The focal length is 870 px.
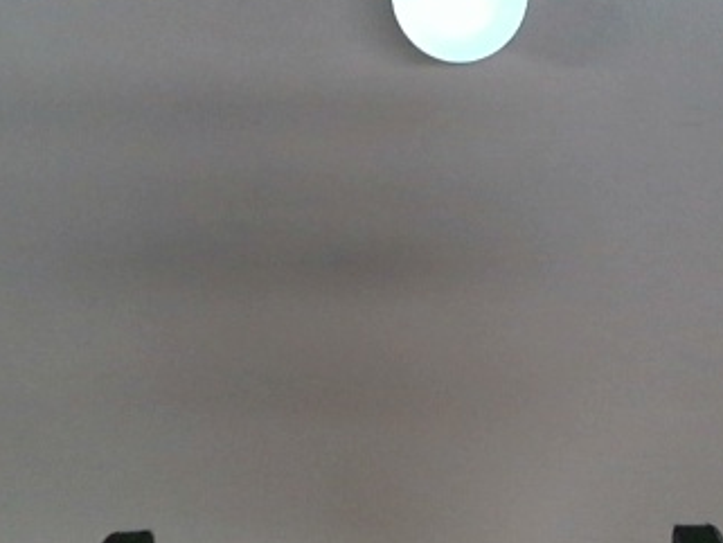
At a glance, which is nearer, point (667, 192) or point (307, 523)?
point (667, 192)

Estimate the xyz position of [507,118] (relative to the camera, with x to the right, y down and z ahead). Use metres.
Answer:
(0.097, -0.101, 0.564)

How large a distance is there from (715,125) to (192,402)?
0.42m

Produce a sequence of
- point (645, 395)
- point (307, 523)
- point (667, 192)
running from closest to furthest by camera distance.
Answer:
point (667, 192), point (645, 395), point (307, 523)

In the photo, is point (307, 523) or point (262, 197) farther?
point (307, 523)

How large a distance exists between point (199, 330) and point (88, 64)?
198mm

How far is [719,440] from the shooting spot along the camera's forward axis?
1.993 feet

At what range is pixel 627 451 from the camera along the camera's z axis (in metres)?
0.62

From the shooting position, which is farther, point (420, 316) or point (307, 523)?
point (307, 523)

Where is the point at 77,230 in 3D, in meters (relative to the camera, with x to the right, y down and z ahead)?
(-0.197, -0.029, 0.641)

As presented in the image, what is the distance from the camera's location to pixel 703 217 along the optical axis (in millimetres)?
561

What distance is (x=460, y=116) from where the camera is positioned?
56.9 centimetres

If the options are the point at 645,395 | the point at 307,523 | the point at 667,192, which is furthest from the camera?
the point at 307,523

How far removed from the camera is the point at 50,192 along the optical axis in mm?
635

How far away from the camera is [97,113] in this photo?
612 millimetres

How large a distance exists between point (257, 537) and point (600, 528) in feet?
0.86

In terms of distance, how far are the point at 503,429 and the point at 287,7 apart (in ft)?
1.08

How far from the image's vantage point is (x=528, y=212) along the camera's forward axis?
0.58 m

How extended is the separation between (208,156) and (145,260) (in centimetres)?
9.1

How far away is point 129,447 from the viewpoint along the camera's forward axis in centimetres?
68.9

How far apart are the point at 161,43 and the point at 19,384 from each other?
0.28 m

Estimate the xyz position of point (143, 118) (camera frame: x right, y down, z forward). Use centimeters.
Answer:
(-14.6, -10.4, 60.7)

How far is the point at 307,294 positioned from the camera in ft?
2.06
